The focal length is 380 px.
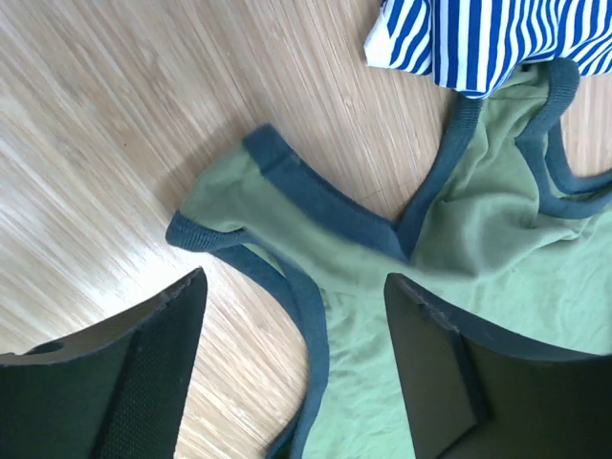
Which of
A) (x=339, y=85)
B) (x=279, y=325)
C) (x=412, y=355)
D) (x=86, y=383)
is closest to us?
(x=86, y=383)

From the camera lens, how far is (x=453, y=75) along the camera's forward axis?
0.194 metres

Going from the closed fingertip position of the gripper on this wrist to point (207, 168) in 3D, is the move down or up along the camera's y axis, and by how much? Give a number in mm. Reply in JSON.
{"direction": "up", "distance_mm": 50}

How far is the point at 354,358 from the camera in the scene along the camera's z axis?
0.995ft

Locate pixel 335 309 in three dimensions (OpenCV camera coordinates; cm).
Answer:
(2.0, 5.6, 27.0)

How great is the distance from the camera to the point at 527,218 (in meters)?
0.302

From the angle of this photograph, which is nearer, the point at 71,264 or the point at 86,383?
the point at 86,383

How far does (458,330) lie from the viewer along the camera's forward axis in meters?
0.085

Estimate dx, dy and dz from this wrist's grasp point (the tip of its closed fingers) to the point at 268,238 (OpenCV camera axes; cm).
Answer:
(-1.8, -1.4, 5.5)

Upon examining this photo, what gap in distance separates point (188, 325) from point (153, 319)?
0.103ft

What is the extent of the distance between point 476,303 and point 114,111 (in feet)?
1.073

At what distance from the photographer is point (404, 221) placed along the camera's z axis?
0.858 ft

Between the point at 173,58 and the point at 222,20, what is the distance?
27 mm

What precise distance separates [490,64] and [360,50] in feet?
0.216

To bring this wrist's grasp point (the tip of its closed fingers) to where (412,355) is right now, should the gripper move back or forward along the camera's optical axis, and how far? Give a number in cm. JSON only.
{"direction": "back", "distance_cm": 3.6}

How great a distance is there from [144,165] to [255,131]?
56 mm

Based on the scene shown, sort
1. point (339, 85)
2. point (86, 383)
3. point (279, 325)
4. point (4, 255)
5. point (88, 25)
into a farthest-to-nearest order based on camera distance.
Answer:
1. point (279, 325)
2. point (339, 85)
3. point (4, 255)
4. point (88, 25)
5. point (86, 383)

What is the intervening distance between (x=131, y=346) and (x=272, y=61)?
148 mm

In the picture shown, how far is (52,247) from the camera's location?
173 mm

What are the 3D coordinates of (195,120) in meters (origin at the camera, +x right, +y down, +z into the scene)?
(-0.053, -0.053, 0.177)

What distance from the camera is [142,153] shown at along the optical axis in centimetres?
17.3

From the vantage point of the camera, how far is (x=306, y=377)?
28.8 centimetres

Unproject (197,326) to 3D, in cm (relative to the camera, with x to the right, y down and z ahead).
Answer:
(-3.9, 3.4, 13.4)

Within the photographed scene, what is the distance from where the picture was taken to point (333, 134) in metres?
0.211

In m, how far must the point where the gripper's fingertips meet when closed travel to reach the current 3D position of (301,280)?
0.090

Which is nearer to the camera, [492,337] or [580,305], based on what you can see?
[492,337]

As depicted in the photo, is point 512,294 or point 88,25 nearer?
point 88,25
